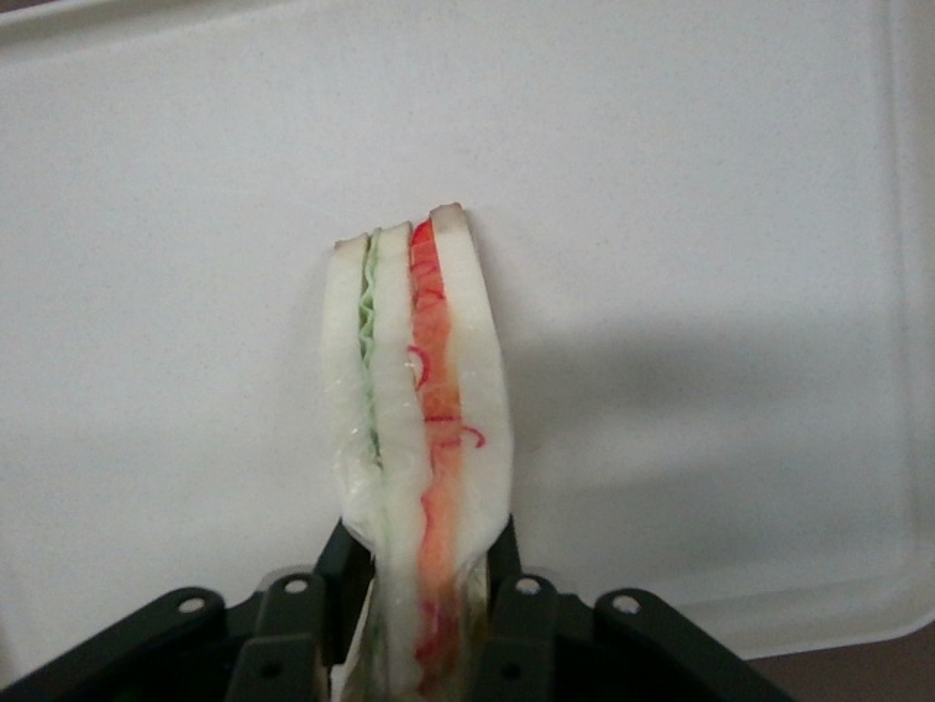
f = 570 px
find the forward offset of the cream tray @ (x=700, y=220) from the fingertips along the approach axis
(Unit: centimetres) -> 4.7 centimetres
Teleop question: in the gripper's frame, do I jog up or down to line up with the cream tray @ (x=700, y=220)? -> Up
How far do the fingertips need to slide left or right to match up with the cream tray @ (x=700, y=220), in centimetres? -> Right by 9.1 centimetres
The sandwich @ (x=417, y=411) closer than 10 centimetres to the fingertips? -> Yes
